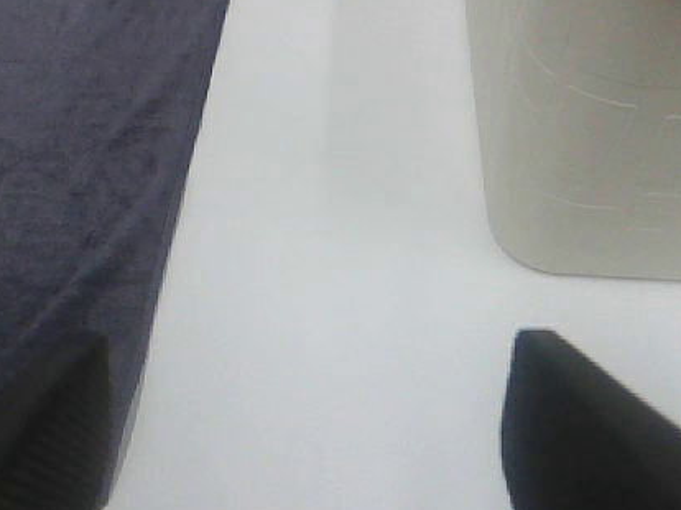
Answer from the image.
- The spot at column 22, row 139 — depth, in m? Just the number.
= 0.459
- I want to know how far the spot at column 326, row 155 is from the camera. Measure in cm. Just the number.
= 46.6
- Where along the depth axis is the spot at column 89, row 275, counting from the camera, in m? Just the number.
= 0.413
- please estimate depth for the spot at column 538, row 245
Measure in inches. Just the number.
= 16.1
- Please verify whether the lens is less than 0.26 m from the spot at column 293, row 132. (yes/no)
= no
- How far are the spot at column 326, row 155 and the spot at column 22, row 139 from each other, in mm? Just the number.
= 174
